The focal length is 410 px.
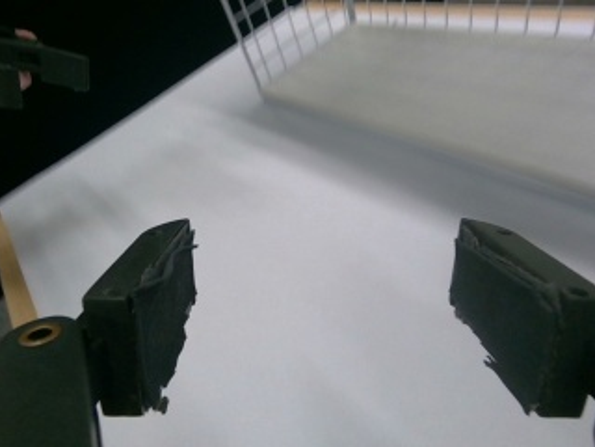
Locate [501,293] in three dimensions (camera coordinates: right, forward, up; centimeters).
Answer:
(4.0, 8.1, -1.4)

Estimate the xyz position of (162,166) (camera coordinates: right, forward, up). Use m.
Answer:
(-0.138, 0.410, 0.058)

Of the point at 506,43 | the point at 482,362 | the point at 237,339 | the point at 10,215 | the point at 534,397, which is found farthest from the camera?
the point at 10,215

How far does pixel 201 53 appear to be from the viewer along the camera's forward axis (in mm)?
847

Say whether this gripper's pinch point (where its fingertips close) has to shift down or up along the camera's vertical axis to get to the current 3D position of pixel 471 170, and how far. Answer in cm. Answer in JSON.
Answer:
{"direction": "up", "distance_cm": 4.3}

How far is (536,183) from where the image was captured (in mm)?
256

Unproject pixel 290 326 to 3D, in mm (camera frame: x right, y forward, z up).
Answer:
(-4, 245, -62)

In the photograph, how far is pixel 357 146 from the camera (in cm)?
34.0

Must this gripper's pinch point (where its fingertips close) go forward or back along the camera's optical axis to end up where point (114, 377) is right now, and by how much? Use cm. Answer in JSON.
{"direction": "back", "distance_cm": 4.4}

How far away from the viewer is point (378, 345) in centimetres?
22.1

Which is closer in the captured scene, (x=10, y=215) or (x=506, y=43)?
(x=506, y=43)

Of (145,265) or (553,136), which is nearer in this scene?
(145,265)

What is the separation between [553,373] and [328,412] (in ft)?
0.514

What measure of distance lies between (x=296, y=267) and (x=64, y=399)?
22.3 cm

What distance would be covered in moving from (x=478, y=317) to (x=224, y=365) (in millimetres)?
185

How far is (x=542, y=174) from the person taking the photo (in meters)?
0.254

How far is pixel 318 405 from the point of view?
21.0 centimetres

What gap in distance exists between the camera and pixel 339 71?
425 millimetres

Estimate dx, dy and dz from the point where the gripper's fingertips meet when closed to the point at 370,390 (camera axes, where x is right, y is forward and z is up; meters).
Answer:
(0.031, 0.094, -0.079)

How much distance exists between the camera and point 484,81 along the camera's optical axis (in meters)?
0.340

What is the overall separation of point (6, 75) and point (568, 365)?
279 millimetres

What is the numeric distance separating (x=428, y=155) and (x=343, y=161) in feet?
0.220

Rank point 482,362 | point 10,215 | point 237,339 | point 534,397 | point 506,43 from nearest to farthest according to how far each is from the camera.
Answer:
point 534,397 < point 482,362 < point 237,339 < point 506,43 < point 10,215

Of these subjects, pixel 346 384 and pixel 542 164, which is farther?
pixel 542 164

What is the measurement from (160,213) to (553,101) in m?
0.327

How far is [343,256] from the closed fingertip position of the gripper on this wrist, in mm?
158

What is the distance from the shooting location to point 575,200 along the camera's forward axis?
0.240 m
